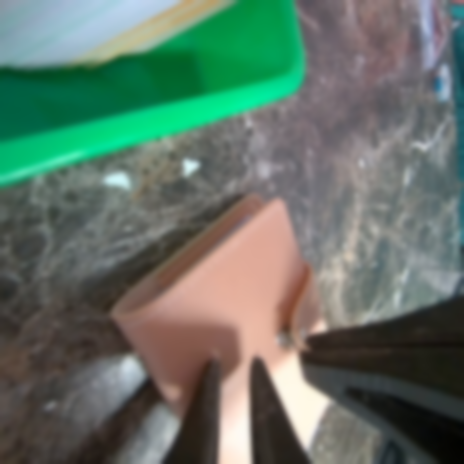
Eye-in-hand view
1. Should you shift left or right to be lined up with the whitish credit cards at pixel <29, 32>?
left
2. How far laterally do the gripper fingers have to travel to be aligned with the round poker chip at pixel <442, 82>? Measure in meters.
0.26 metres right
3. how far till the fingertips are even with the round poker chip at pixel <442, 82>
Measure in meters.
about 0.29 metres
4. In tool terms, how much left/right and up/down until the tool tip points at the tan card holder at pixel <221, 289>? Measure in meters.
0.00 metres left, then 0.03 metres up
